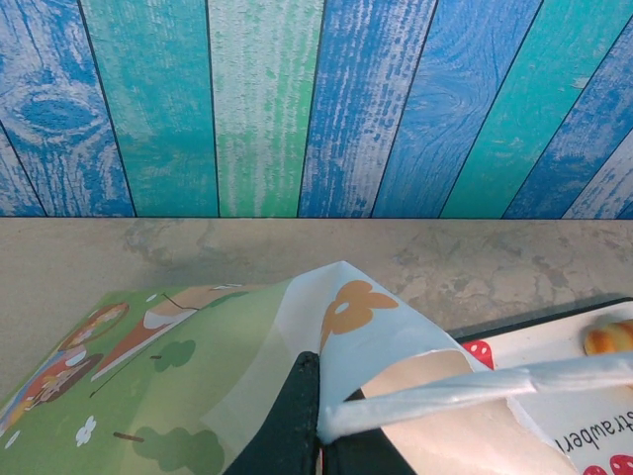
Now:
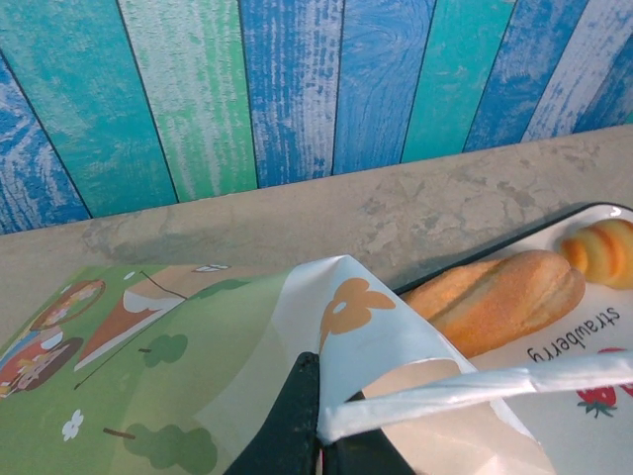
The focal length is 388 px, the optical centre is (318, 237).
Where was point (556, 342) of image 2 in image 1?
[569, 437]
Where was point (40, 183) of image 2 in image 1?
[97, 176]
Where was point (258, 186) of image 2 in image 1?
[297, 215]
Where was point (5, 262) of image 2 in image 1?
[51, 245]
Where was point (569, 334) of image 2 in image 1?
[583, 431]
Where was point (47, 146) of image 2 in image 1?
[113, 146]
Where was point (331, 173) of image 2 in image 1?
[370, 215]
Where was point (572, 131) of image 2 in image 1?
[616, 216]
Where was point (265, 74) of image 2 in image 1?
[328, 115]
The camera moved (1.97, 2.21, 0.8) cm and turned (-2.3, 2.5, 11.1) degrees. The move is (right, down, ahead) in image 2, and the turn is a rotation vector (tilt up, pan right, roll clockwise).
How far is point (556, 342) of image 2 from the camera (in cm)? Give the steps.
Match in image 1: (569, 437)
Lens distortion: small
Without the rotation = (569, 437) rotated by (2.3, -2.5, -11.1) degrees = (572, 365)
Shift in y = 365 − 342 = 23 px
Pixels from centre = 365 − 237 = 128 px
Depth = (focal length × move down − pixels from centre × move ahead) ÷ shift = (388 × 2.21 − 128 × 0.8) ÷ 23 = (857.48 − 102.4) ÷ 23 = 755.08 ÷ 23 = 32.8 cm
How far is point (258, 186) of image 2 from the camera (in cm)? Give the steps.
Match in image 1: (297, 215)
Lens distortion: small
Without the rotation = (297, 215) rotated by (2.3, -2.5, -11.1) degrees = (275, 205)
Shift in y = 205 − 186 = 19 px
Pixels from centre = 205 − 237 = -32 px
Depth = (focal length × move down − pixels from centre × move ahead) ÷ shift = (388 × 2.21 − (-32) × 0.8) ÷ 19 = (857.48 − (-25.6)) ÷ 19 = 883.08 ÷ 19 = 46.5 cm
